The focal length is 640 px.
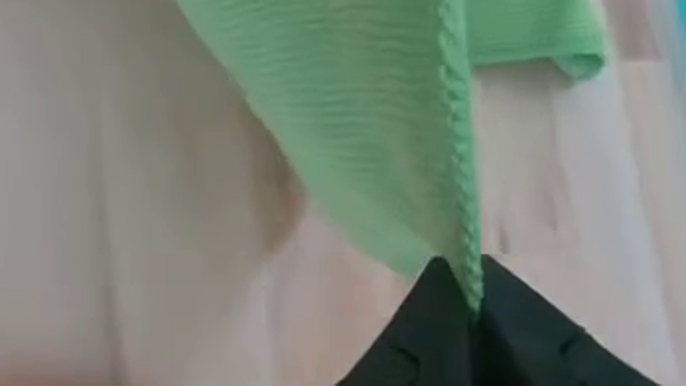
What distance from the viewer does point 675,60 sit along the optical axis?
0.992 ft

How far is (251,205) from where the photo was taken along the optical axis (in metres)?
0.207

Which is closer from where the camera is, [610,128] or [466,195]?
[466,195]

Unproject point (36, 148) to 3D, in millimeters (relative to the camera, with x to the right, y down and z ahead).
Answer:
(-85, -12, 184)

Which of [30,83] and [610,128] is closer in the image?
[30,83]

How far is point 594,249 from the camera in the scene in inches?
10.32

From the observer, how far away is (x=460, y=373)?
6.7 centimetres

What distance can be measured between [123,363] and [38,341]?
0.023 m

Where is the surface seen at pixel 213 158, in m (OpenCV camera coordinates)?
(-0.040, -0.011, 0.204)

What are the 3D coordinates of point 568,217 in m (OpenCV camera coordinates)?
(0.093, 0.010, 0.259)

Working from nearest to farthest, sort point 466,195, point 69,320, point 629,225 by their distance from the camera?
point 466,195 → point 69,320 → point 629,225

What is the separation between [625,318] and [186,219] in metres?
0.184

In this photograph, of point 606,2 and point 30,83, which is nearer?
point 30,83

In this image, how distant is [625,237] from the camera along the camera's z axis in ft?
0.887

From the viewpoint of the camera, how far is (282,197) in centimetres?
21.1

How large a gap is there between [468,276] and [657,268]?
222 millimetres

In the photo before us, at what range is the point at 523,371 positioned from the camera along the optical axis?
67mm

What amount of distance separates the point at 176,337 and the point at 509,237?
5.01 inches

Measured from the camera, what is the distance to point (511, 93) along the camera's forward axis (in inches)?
10.12

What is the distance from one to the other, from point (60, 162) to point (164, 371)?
6.6cm

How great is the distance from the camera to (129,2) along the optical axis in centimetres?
19.9

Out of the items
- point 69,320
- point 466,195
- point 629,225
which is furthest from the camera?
point 629,225

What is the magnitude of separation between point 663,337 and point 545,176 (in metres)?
0.091
